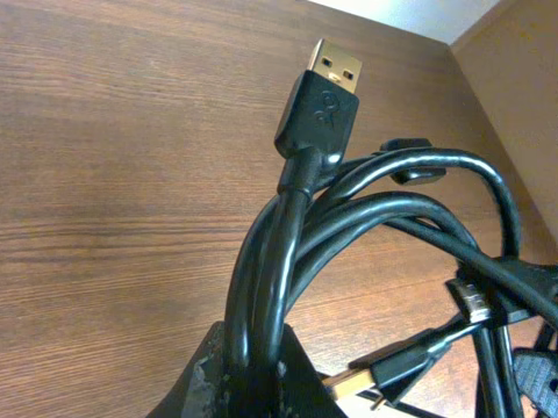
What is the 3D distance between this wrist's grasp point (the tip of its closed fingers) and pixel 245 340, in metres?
0.016

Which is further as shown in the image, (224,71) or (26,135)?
(224,71)

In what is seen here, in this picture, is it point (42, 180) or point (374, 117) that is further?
point (374, 117)

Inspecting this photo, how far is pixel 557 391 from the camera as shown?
0.574ft

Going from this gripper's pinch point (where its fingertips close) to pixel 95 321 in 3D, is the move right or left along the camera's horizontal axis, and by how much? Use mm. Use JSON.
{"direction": "left", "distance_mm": 134}

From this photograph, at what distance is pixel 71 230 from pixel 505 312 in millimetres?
298

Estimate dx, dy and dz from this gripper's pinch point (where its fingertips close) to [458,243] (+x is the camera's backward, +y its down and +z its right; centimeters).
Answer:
(-3.2, -2.3, 6.5)

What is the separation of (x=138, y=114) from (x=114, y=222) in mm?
124

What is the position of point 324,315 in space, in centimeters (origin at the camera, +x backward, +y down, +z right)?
(-39.2, 11.0, 4.7)

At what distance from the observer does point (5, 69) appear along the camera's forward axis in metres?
0.326

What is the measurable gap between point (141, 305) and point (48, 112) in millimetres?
196

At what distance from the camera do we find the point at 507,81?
2.632ft

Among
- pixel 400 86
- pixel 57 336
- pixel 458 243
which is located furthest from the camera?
pixel 400 86

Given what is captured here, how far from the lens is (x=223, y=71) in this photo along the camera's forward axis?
1.535 feet

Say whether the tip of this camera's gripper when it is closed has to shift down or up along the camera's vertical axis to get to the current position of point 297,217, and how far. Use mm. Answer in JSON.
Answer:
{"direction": "up", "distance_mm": 32}

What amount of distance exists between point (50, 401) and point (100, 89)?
0.915 ft

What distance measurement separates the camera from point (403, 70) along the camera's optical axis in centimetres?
71.9

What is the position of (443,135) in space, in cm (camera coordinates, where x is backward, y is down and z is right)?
(-68.7, -13.2, 29.2)

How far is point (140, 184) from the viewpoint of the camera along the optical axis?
34.7 centimetres

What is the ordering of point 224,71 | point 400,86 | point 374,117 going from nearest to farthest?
point 224,71 < point 374,117 < point 400,86

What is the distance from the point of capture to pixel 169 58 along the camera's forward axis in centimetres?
43.2

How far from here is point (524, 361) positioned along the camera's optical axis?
0.580 feet

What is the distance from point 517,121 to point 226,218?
2.301 feet

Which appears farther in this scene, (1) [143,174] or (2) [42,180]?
(1) [143,174]

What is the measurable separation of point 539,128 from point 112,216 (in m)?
0.805

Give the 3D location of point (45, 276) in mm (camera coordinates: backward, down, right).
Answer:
(-275, 52, -177)

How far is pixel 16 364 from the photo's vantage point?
9.66 inches
